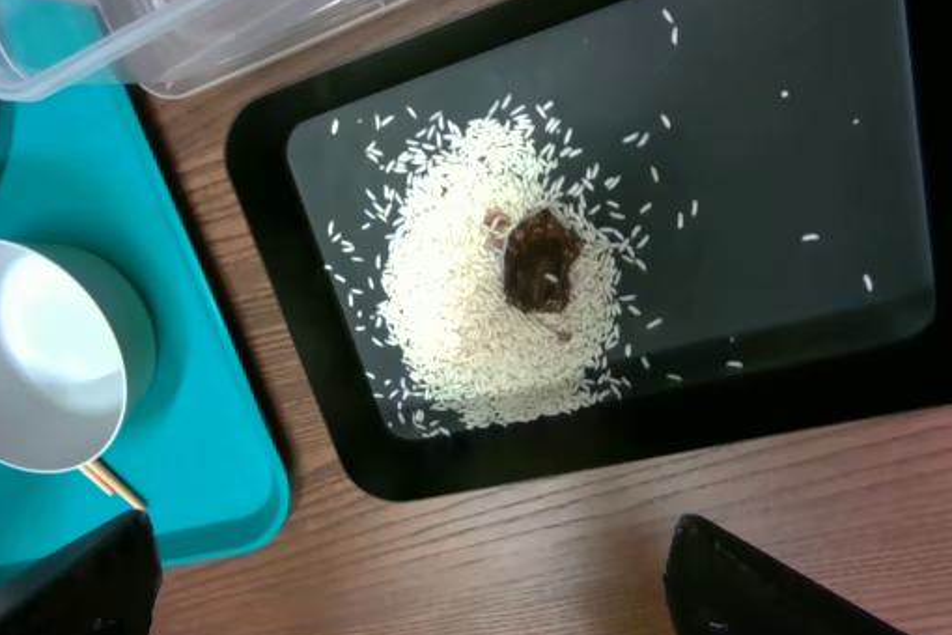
Operator: From the fingertips, how far forward (along the gripper axis) is the teal tray at pixel <71, 189>?
Options: 234 mm | 431 mm
Robot: 234 mm
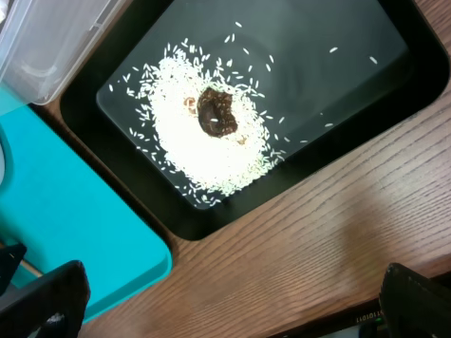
Operator: From the fingertips, how far forward (along the gripper axis) is the teal tray at pixel <55, 210>?
Options: 507 mm | 268 mm
Robot: 268 mm
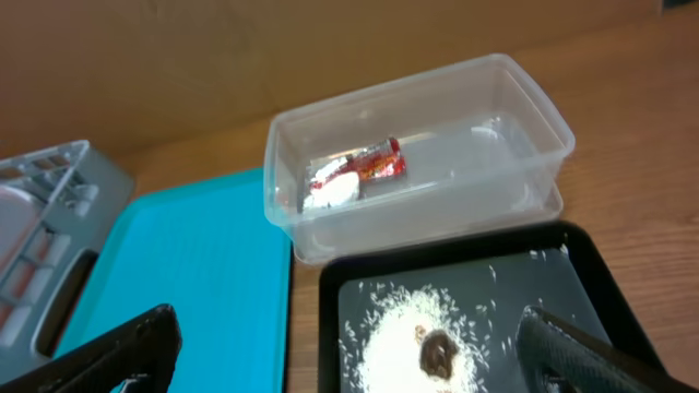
Operator: From the fingertips, how far forward (along the gripper axis) is the black tray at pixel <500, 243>?
Options: 126 mm | 33 mm | 64 mm | 247 mm
Robot: 247 mm
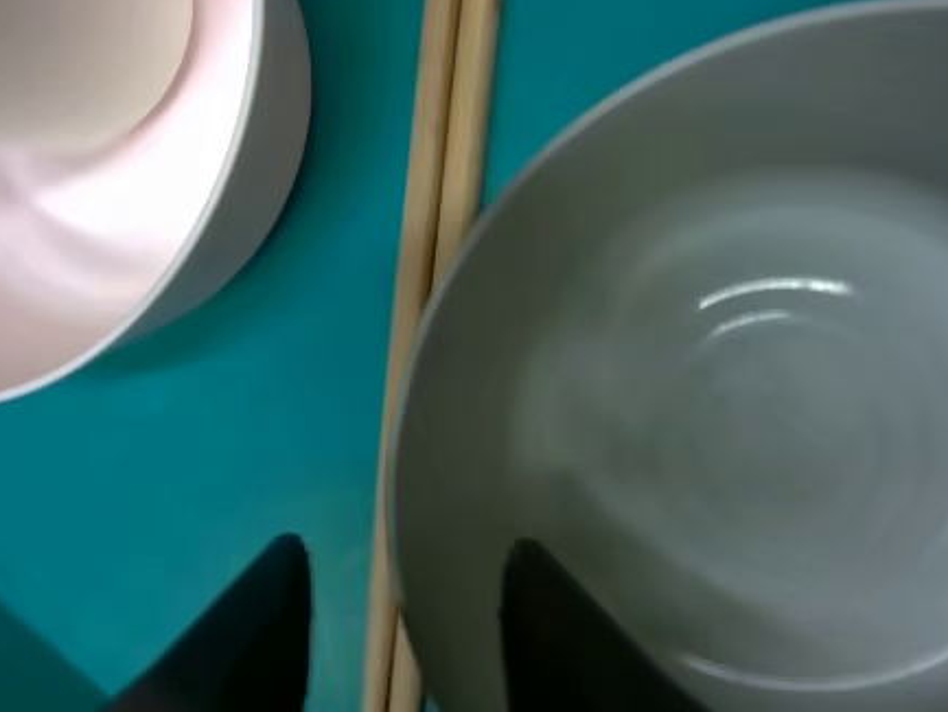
Operator: From the fingertips, how far forward (along the gripper axis) is the teal tray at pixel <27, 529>?
Options: 59 mm | 96 mm
Robot: 59 mm
